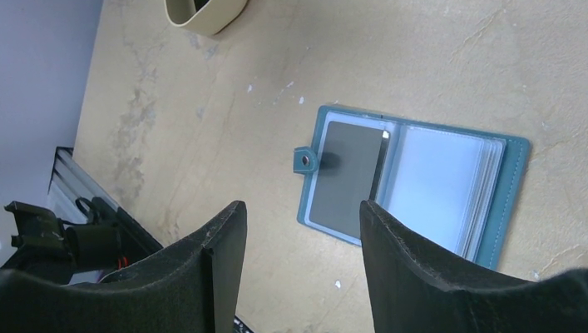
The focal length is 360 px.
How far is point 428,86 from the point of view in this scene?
0.258m

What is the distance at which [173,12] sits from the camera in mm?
403

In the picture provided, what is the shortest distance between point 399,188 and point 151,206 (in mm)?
351

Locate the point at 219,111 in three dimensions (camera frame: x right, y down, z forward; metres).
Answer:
(-0.083, -0.062, 0.406)

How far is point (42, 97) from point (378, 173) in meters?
0.633

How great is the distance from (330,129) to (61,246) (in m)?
0.351

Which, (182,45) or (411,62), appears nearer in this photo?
(411,62)

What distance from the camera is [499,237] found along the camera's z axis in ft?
0.729

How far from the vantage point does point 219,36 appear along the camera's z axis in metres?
0.411

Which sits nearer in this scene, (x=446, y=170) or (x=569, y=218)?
(x=569, y=218)

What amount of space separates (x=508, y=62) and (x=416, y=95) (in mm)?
62

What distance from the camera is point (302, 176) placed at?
1.076 ft

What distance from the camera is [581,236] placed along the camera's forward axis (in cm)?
19.8

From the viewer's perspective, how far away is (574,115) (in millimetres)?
202

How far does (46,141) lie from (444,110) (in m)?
0.699

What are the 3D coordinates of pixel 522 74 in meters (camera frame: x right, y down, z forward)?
(0.143, -0.058, 0.220)

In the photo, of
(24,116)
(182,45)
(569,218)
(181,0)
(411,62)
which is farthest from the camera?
(24,116)

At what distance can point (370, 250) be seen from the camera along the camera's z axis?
12.3 cm

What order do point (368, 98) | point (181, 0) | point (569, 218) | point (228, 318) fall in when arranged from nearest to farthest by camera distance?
point (228, 318), point (569, 218), point (368, 98), point (181, 0)

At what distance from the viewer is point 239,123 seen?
384mm

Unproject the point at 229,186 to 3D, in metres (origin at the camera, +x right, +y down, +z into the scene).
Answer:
(-0.069, 0.022, 0.390)

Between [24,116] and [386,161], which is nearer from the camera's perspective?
[386,161]

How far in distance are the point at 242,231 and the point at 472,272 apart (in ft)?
0.280
